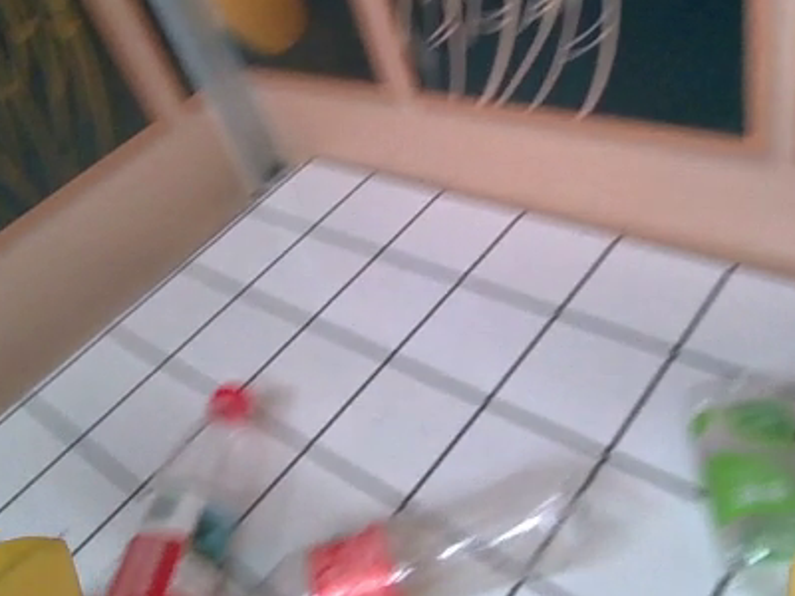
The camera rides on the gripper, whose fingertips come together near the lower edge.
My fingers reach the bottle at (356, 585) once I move 3.5 cm to the left, 27.2 cm down and 24.9 cm forward.
